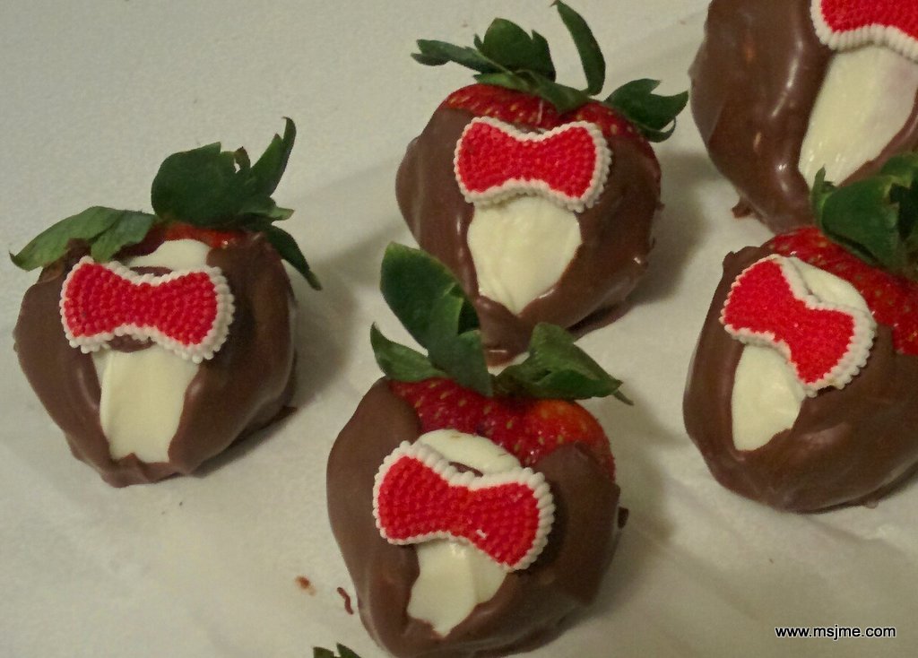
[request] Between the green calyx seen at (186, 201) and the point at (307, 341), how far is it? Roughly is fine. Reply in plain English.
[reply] The distance of the point at (307, 341) from the green calyx seen at (186, 201) is about 4 centimeters.
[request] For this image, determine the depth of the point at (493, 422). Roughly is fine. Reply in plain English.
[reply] The distance from the camera to the point at (493, 422) is 21 centimeters.
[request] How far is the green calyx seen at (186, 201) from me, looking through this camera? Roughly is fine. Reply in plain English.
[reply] In this image, the depth of the green calyx seen at (186, 201) is roughly 23 centimeters.
